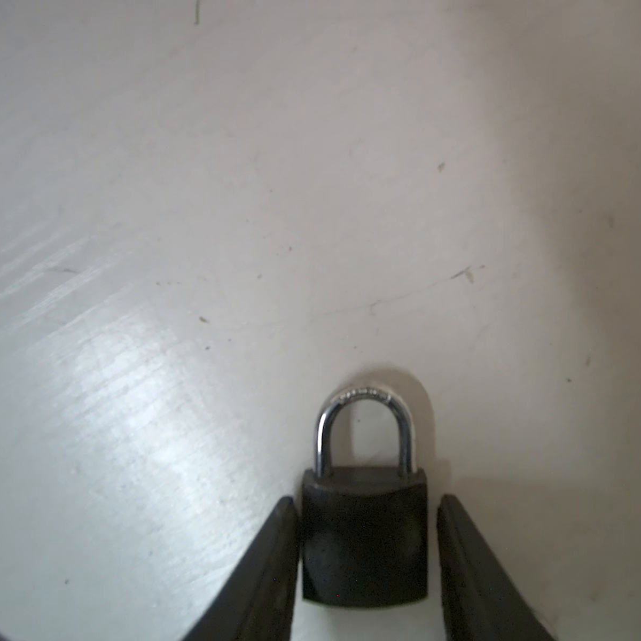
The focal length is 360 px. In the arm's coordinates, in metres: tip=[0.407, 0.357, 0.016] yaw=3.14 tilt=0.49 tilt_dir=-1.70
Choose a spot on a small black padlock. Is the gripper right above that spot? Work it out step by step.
Small black padlock: at (366, 532)
Going straight down, the gripper lands at: (365, 516)
Offset right in the picture ≈ 0.000 m
Offset up in the picture ≈ -0.001 m
Picture right, in the arm's axes = (cos(yaw), sin(yaw)) = (cos(3.14), sin(3.14)) = (-1.000, 0.002)
Picture up, in the arm's axes = (-sin(yaw), cos(yaw)) = (-0.002, -1.000)
Move = offset right × picture right + offset up × picture up = 0.000 × (-1.000, 0.002) + (-0.001) × (-0.002, -1.000) = (0.000, 0.001) m
Goal = tip + move = (0.407, 0.357) + (0.000, 0.001) = (0.407, 0.358) m
Length of the move = √(0.000² + 0.001²) = 0.001 m
Lined up (within 0.02 m)? 0.001 < 0.02, so yes
